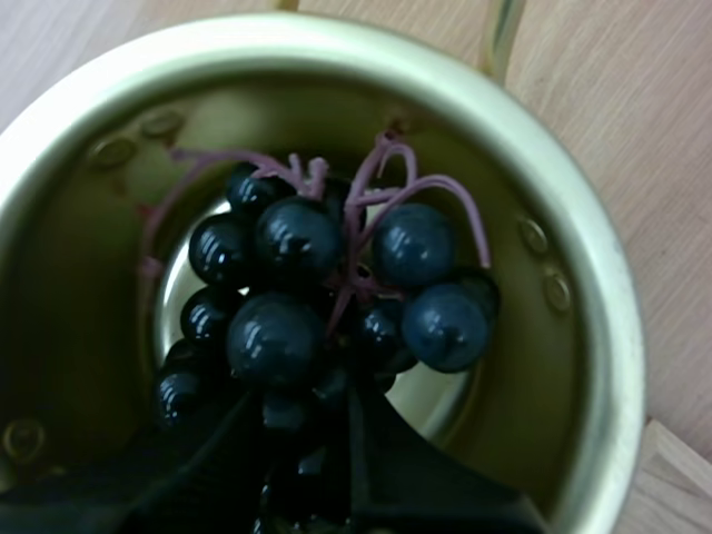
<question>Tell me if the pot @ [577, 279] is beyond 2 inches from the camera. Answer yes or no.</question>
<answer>yes</answer>
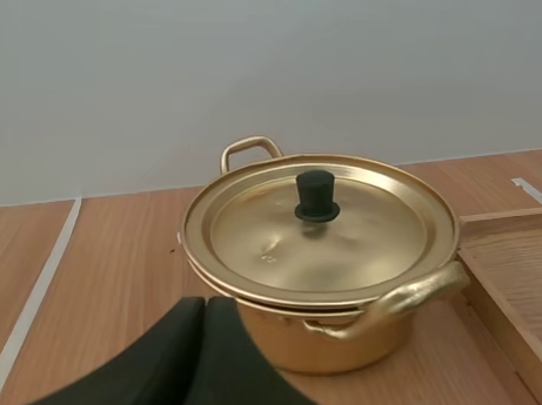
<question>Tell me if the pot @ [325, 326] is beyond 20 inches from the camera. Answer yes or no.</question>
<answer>no</answer>
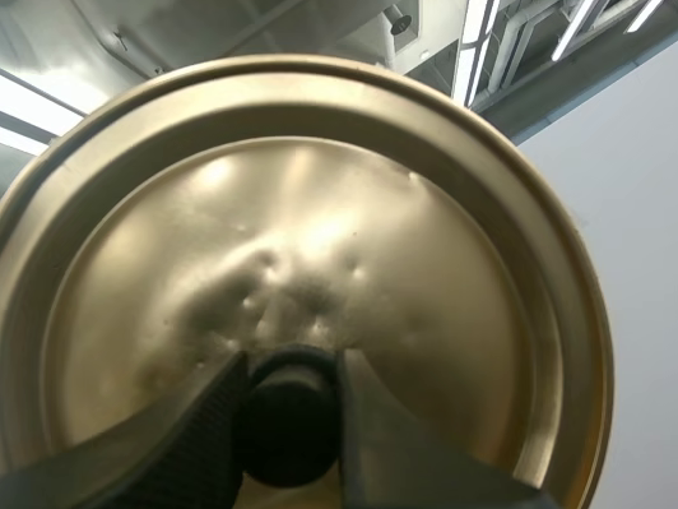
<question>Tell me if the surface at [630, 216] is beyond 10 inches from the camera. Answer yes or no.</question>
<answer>yes</answer>
